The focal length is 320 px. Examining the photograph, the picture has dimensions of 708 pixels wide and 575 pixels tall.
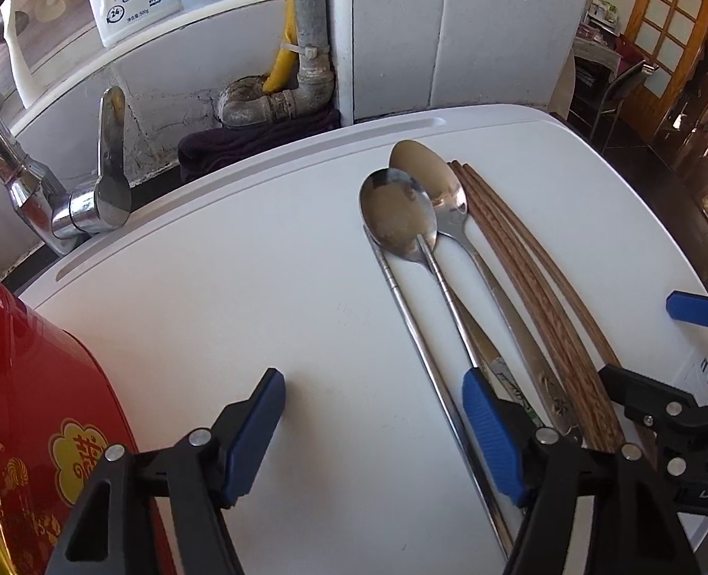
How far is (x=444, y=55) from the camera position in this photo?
0.786 feet

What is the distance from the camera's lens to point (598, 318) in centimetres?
13.0

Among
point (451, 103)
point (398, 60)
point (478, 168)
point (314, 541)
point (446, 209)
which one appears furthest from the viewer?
point (451, 103)

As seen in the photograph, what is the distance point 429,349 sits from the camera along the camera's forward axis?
130mm

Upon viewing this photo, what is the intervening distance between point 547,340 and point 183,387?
171 mm

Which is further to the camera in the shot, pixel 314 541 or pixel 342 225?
pixel 342 225

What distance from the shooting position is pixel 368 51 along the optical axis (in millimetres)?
222

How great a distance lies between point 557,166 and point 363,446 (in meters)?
0.23

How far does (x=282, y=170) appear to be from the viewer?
193 millimetres

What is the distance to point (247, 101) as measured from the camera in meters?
0.26

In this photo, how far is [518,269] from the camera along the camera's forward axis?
142mm

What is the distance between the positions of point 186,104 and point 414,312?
0.30 metres

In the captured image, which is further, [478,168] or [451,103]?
[451,103]

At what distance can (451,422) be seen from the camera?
11.3 cm

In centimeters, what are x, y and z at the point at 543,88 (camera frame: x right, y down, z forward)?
(24.2, -26.5, 29.7)

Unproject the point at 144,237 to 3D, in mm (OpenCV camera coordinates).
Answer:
(-139, -34, 175)

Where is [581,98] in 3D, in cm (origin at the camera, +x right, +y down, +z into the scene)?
(124.2, -108.0, 117.9)

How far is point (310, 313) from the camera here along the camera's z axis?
0.465 ft

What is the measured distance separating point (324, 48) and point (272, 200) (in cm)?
16.5

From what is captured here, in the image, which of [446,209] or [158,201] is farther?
[158,201]

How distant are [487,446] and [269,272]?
0.12m

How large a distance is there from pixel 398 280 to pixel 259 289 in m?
0.07

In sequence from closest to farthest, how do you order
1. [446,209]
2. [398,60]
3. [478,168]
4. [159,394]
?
[159,394] → [446,209] → [478,168] → [398,60]
